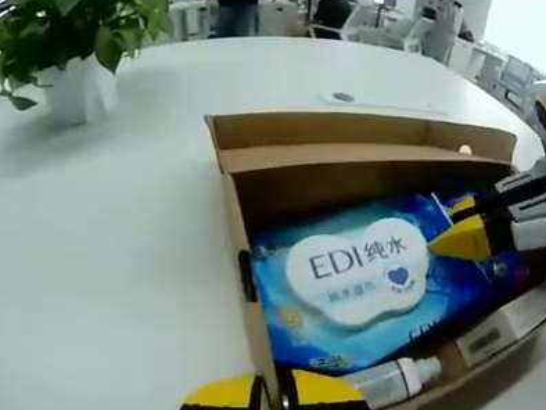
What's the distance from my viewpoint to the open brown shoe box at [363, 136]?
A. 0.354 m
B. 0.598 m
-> A.
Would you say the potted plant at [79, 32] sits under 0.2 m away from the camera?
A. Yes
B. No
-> B.
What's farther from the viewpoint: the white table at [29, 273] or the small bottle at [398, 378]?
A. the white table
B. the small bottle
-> A.
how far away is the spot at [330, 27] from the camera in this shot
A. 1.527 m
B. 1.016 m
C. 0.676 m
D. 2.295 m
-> D.
